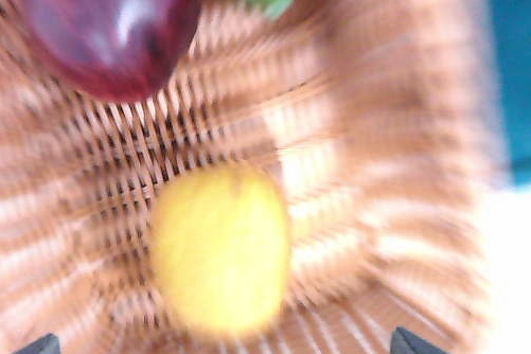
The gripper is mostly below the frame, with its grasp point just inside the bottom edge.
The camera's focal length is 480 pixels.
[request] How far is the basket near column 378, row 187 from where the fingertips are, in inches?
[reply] 4.3 in.
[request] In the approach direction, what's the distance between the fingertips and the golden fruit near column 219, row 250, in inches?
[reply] 2.3 in.
